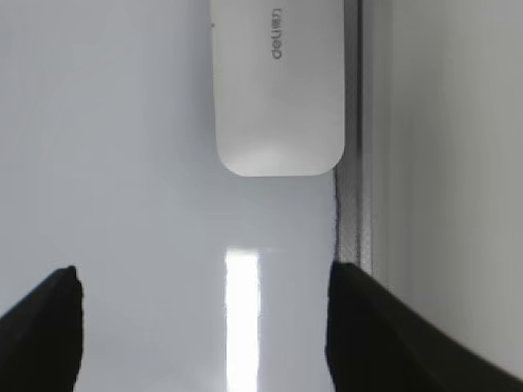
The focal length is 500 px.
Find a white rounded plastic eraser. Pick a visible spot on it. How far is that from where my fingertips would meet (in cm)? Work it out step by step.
Where the fingertips would meet: pixel (202, 299), depth ≈ 12.1 cm
White rounded plastic eraser: pixel (277, 13), depth ≈ 25.7 cm
Ahead = object depth - fingertip depth = 25.7 - 12.1 = 13.6 cm
Right of the fingertips ≈ 3.7 cm
Down from the fingertips ≈ -11.6 cm
Straight-line distance = √(ahead² + right² + down²) = √(13.6² + 3.7² + (-11.6)²) = 18.3 cm
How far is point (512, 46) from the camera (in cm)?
26.0
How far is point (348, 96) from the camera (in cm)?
26.2
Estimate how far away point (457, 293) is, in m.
0.27
